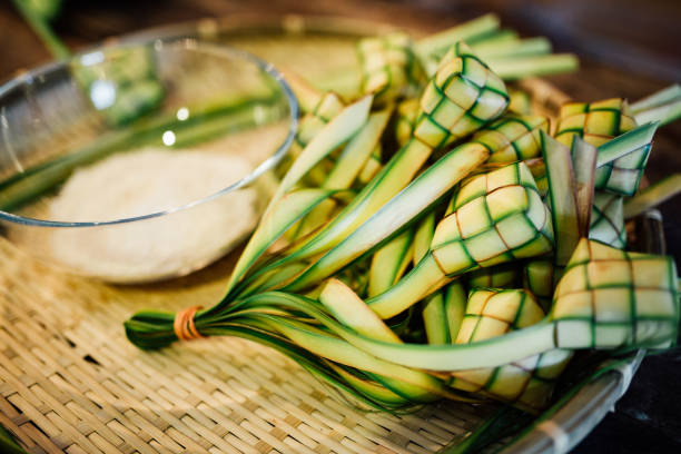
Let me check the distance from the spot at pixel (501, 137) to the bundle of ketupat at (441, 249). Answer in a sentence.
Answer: The distance from the spot at pixel (501, 137) to the bundle of ketupat at (441, 249) is 10.2 cm.
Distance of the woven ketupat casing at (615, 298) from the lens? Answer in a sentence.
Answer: The woven ketupat casing at (615, 298) appears at a camera distance of 36.2 cm.
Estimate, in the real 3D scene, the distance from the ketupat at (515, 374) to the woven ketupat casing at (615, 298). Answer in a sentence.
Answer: The real-world distance between the ketupat at (515, 374) and the woven ketupat casing at (615, 298) is approximately 7.2 cm.
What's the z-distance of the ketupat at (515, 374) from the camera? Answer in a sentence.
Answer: The depth of the ketupat at (515, 374) is 38.5 cm.
